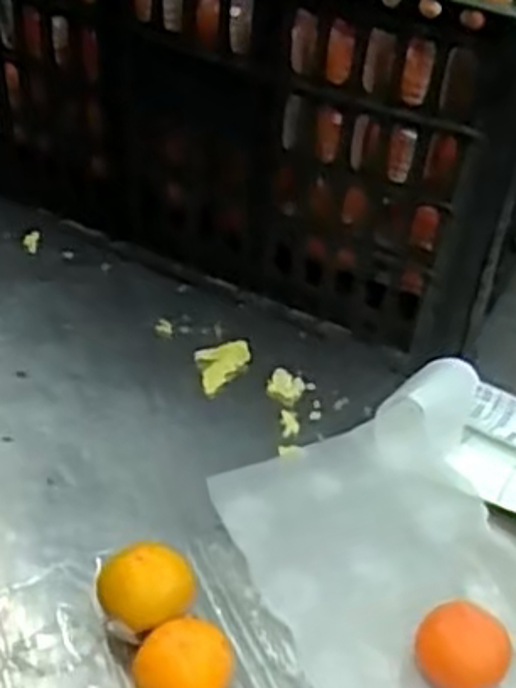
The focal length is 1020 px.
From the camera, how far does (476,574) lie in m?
0.598

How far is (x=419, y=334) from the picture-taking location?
73.4 cm

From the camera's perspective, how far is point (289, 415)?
0.703 m

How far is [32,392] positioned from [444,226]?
30.3 cm

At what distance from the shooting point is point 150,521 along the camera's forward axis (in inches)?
24.38

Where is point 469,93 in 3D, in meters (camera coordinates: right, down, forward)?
(0.130, -0.153, 0.622)

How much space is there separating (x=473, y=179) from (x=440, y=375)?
129mm

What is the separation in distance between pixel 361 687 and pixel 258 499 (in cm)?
12.5

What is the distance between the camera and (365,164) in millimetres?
685

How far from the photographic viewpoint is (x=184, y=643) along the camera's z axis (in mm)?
507

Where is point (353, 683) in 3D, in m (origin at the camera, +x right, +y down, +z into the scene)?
(0.051, 0.183, 0.545)

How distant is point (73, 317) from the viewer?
0.772 metres

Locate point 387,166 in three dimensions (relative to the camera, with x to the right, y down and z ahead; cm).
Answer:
(8.6, -11.7, 67.2)

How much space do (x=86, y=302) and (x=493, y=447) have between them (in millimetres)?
326

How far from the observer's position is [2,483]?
0.640 meters

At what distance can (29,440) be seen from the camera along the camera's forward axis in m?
0.671
